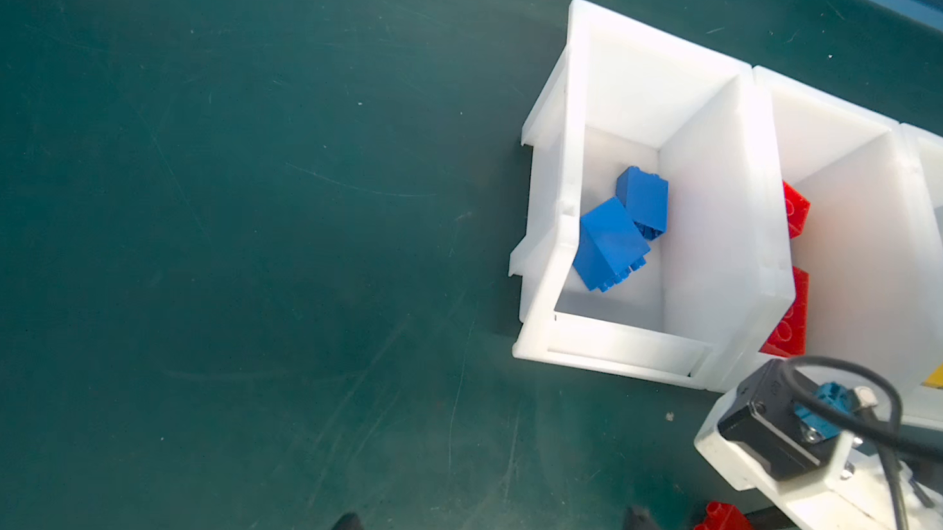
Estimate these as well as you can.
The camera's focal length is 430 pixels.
**Question:** Sweeping left in the camera image, does the gripper travel toward or away from the chunky blue plastic brick seen at [642, 189]?
a) away from
b) toward
**Answer:** a) away from

**Question:** Swinging the camera left or right: which one points it more at the chunky blue plastic brick seen at [642, 189]?
a) right
b) left
**Answer:** a) right

